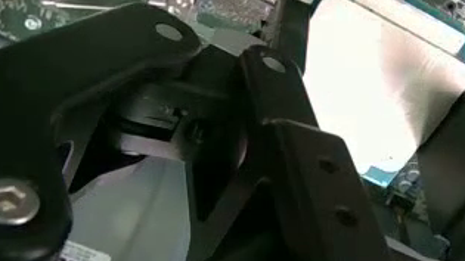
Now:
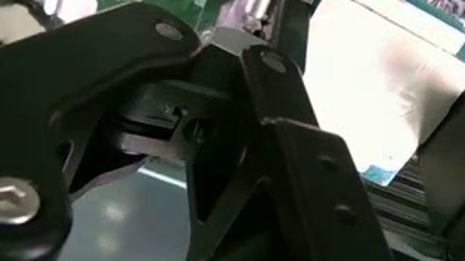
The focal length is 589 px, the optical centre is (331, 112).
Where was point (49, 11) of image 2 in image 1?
out of view
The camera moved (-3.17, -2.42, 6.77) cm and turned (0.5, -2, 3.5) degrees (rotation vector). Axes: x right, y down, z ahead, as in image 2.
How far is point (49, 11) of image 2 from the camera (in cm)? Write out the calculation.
Match in image 1: out of view, so can't triangulate
Depth by eye ≈ 15.3 cm
